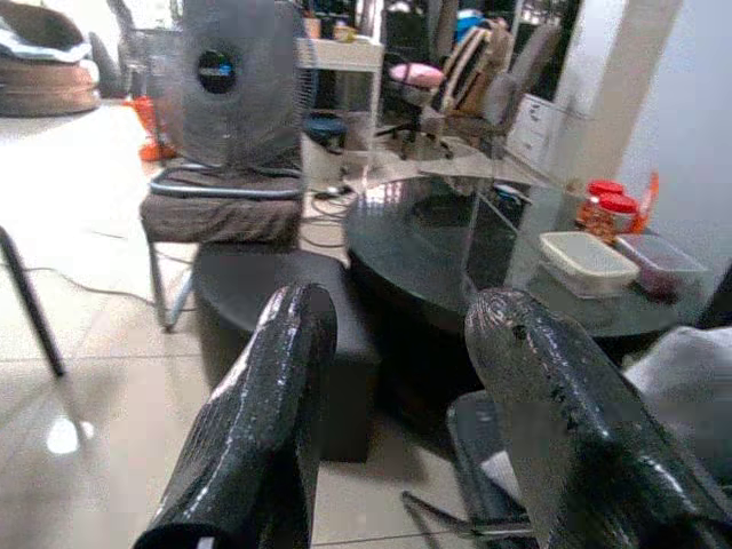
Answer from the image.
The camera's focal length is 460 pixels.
**Please compute the straight-line distance between the spot at pixel column 275, row 39 and the spot at pixel column 289, row 233. [inches] Round it.**
18

**Check whether the distance from the camera to the spot at pixel column 289, row 233 exceeds 90 inches.**
No.

**How far off is the spot at pixel column 81, row 509 from whoever took this picture? [inches] Round it.**
34

**Has the spot at pixel column 93, row 442 got more than 78 inches of space between it and the camera?**
No.

**What is the distance between the camera and the spot at pixel column 275, row 39? [inches] Round it.**
43

**Relative to the camera, is the spot at pixel column 442, row 265 nearer than the spot at pixel column 611, row 190?**
Yes.

